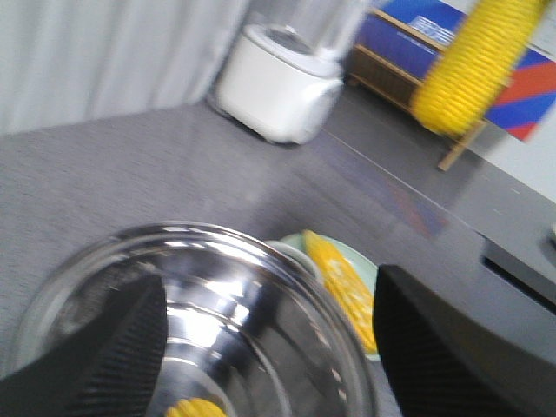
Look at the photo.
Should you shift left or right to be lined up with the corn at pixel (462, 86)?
Pretty sure it's right.
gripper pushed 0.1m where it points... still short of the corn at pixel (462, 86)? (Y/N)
Y
